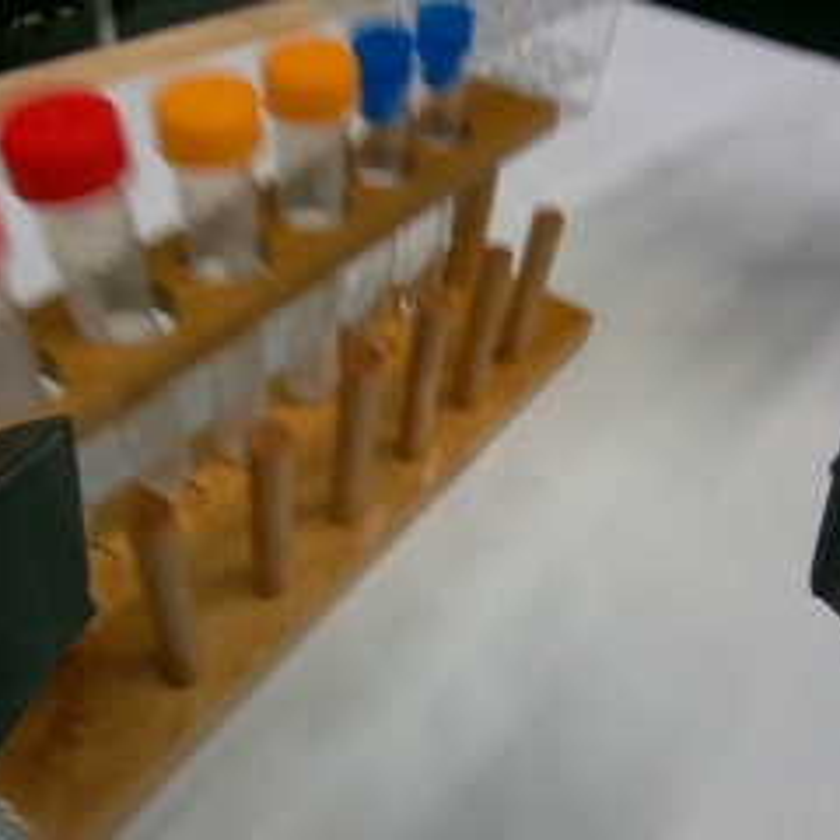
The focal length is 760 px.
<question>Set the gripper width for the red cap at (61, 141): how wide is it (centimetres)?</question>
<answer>About 2cm, judging by the image.</answer>
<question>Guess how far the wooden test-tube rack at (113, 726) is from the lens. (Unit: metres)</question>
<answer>The depth is 0.17m.</answer>
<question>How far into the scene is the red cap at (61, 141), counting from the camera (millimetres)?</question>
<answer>Maybe 116mm.</answer>
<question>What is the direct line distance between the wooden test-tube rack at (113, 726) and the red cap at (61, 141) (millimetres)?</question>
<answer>About 124mm.</answer>
